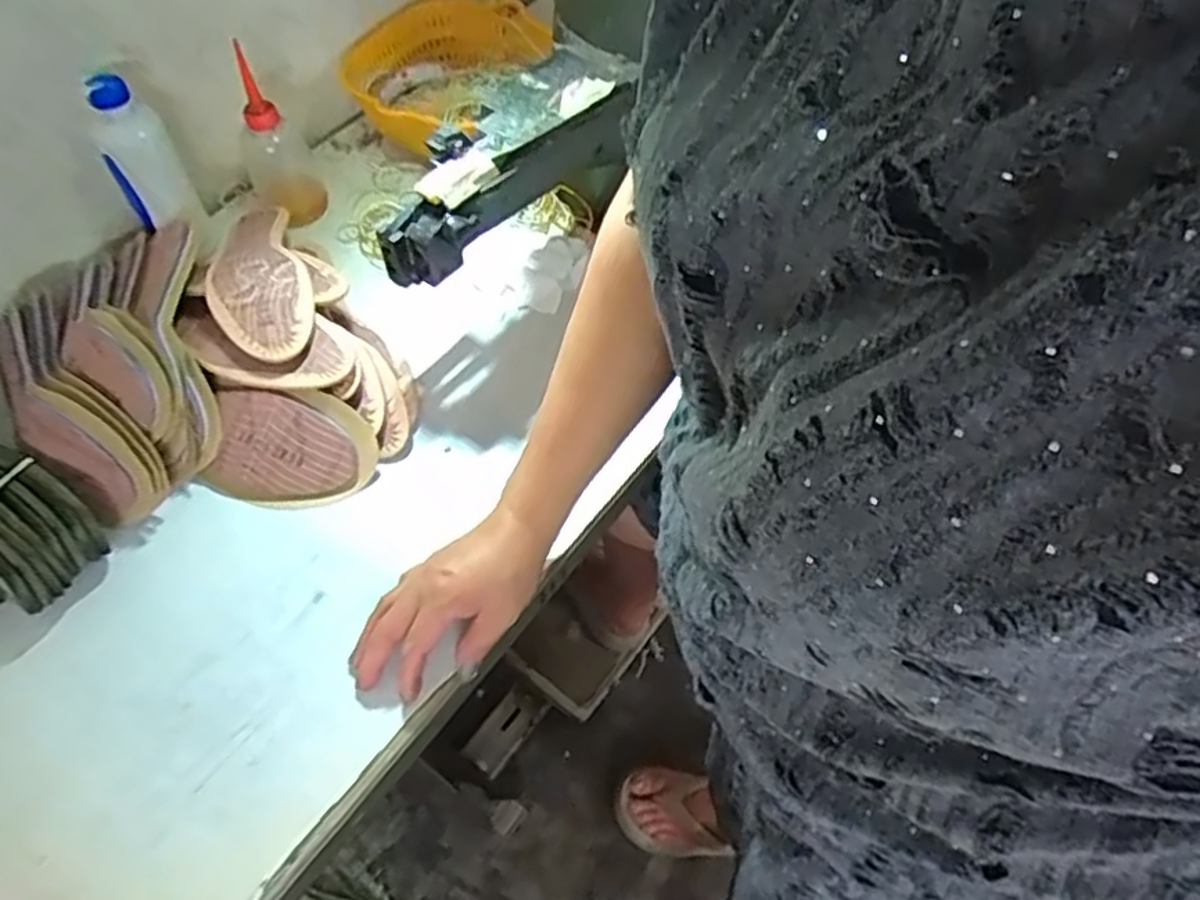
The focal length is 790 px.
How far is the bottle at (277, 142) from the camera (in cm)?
75.4
